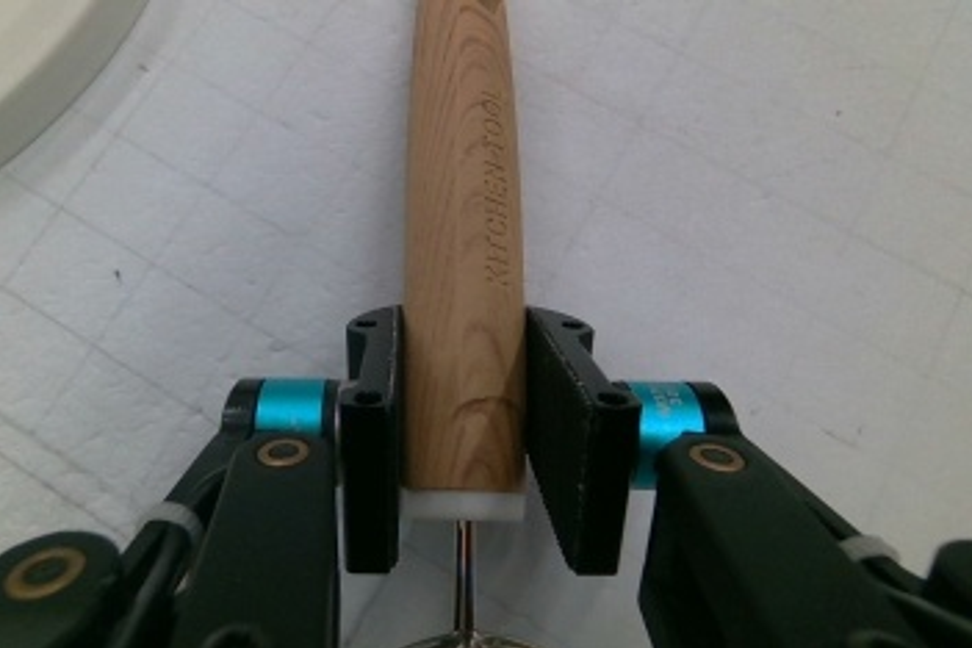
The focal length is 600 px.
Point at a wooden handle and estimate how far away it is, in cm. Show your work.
Position in the image: (466, 297)
Edge pixels: (408, 246), (522, 246)
Size in the image = 522 - 408 = 114 px
Physical size ~ 1.7 cm
Distance = focal length * physical size / size in the image = 600 * 1.7 / 114 = 8.9 cm
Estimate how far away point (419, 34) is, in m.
0.126
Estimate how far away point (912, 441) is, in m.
0.113
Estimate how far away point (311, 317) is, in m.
0.117
